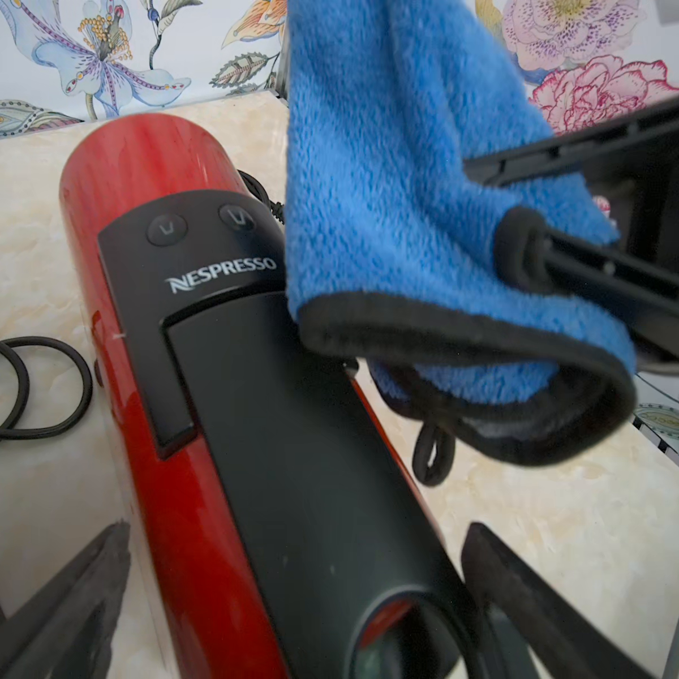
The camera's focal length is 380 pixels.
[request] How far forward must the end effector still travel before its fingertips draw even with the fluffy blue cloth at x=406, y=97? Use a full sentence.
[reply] Moving straight along its axis, the tool tip reaches the level of the fluffy blue cloth at x=406, y=97 after 0.062 m.
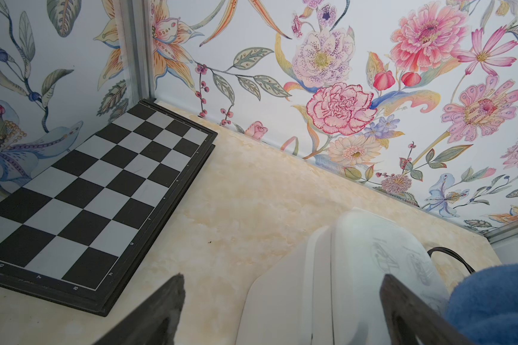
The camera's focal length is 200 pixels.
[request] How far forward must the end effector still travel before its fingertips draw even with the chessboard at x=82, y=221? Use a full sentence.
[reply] Moving straight along its axis, the tool tip reaches the level of the chessboard at x=82, y=221 after 0.134 m.
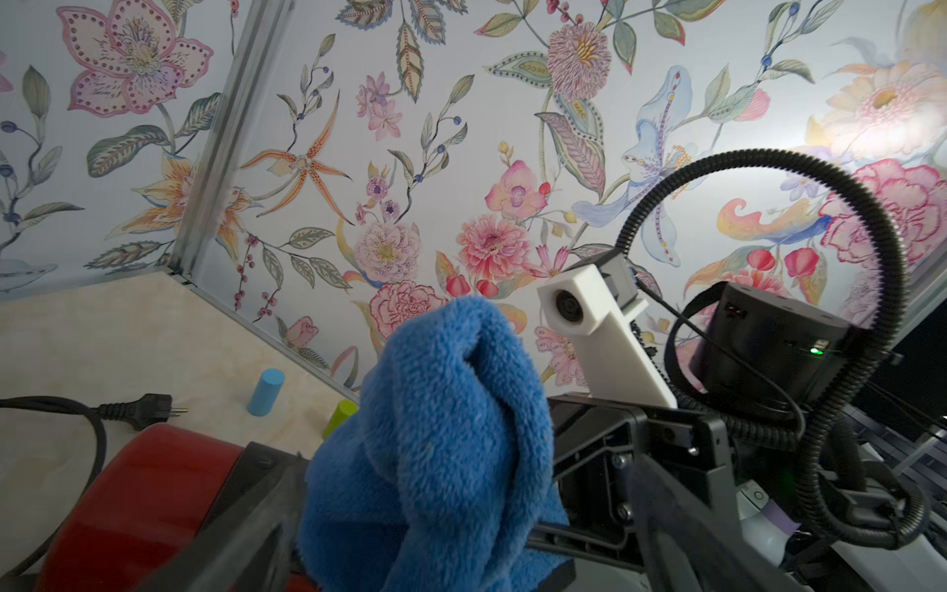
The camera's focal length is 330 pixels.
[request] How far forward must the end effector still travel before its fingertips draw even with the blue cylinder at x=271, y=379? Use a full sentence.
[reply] Moving straight along its axis, the tool tip reaches the level of the blue cylinder at x=271, y=379 after 0.286 m.
